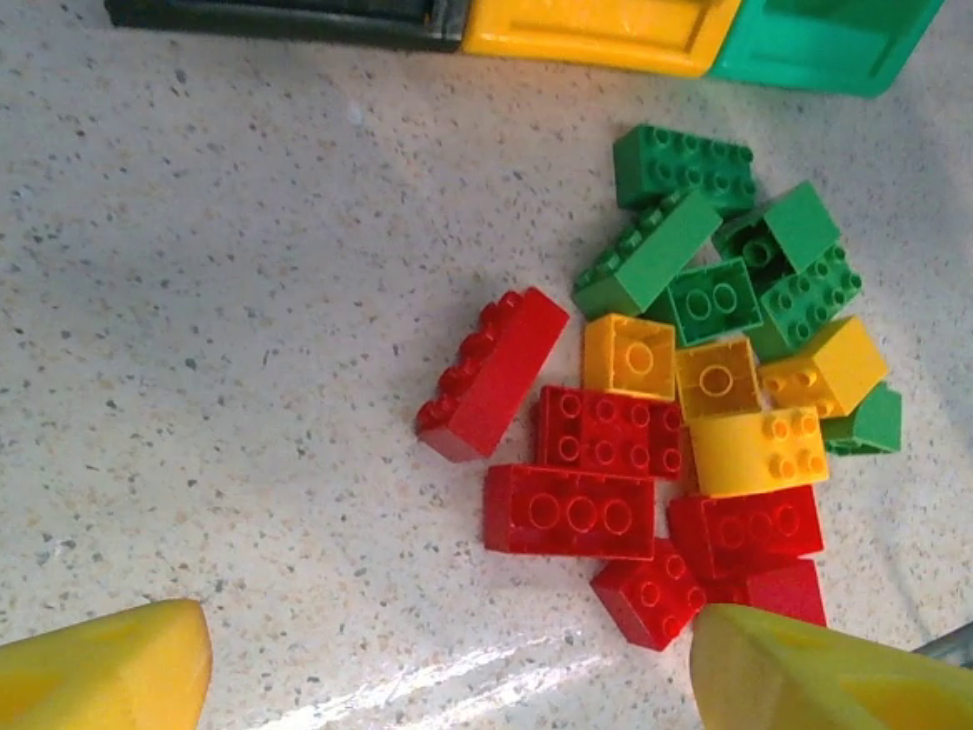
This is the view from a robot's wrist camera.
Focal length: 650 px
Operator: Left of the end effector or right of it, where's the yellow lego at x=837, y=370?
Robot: right
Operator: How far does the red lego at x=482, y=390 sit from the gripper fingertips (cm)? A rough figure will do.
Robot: 14 centimeters in a straight line.
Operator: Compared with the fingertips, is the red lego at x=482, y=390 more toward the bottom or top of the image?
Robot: The red lego at x=482, y=390 is nearer the top of the image than the fingertips.
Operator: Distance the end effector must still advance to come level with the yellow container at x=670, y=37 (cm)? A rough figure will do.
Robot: That'd be 24 centimeters.
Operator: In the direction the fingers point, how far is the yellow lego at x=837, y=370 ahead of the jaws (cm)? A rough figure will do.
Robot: 20 centimeters.
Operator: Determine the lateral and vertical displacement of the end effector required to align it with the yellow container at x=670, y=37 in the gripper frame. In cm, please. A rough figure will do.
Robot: Adjust 9 centimeters to the right and 9 centimeters up.
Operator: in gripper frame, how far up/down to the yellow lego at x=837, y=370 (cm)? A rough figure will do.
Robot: In gripper coordinates, the vertical correction needed to align with the yellow lego at x=837, y=370 is 5 centimeters down.
